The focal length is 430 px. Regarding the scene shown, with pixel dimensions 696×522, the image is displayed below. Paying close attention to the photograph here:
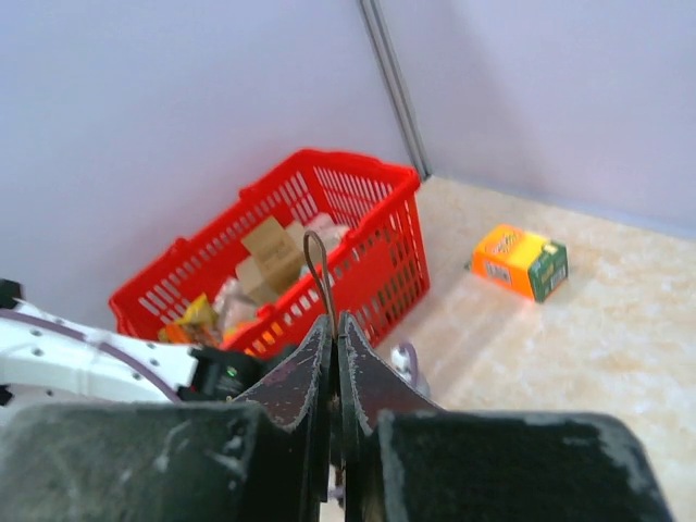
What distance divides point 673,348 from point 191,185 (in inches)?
30.18

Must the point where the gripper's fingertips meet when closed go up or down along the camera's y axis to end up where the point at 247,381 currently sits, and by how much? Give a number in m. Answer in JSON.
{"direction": "down", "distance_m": 0.093}

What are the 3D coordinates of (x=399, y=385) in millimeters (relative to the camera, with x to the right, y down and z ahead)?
(10, 24, 86)

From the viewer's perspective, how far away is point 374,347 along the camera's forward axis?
713mm

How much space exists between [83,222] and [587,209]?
0.855 metres

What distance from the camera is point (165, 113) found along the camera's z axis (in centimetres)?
69.1

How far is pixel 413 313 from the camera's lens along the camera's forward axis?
74.0cm

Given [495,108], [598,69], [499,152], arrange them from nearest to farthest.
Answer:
[598,69], [495,108], [499,152]

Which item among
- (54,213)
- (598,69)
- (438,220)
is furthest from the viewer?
(438,220)

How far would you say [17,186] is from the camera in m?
0.604

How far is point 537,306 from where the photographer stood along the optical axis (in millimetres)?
657

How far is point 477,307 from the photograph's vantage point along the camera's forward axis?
700 mm

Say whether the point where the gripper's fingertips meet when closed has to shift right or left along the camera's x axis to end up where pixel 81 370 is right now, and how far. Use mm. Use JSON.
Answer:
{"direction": "left", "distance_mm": 236}

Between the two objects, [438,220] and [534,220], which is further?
[438,220]

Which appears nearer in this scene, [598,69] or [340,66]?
[598,69]

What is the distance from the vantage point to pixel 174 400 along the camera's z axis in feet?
1.269

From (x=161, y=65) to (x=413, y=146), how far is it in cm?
57.5

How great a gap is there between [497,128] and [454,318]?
0.381 metres

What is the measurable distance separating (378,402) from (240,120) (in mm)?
774

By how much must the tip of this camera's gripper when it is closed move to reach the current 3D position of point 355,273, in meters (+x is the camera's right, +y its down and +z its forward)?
(0.014, -0.008, 0.440)

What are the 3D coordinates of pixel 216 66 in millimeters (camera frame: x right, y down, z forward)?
(-221, -333, 713)

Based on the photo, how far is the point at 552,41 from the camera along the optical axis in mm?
622

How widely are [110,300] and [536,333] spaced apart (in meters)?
0.660

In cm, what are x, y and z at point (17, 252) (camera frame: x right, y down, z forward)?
(-49.5, -1.8, 63.2)

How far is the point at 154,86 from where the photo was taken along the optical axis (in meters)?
0.667

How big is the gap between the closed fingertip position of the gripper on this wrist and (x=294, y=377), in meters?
0.060

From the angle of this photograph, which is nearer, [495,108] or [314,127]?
[495,108]
